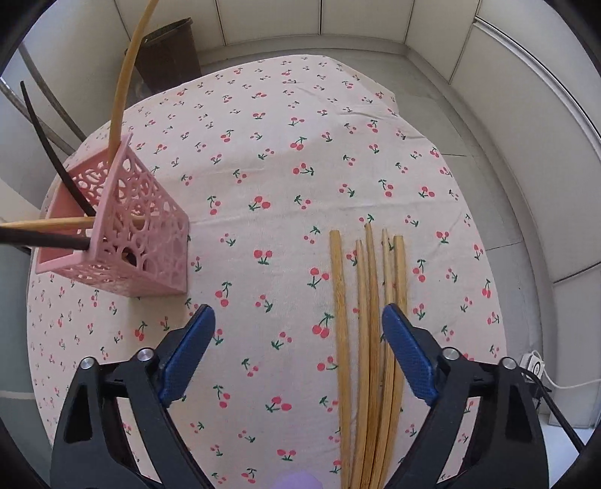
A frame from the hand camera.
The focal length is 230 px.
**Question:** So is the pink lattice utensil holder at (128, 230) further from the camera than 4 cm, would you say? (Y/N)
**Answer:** Y

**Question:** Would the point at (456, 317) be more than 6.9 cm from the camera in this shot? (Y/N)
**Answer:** Y

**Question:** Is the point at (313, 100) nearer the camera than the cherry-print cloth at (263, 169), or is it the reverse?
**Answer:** The cherry-print cloth at (263, 169)

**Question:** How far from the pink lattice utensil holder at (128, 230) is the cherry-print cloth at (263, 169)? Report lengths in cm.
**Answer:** 12.5 cm

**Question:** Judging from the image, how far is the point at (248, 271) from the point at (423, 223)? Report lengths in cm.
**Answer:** 14.9 cm

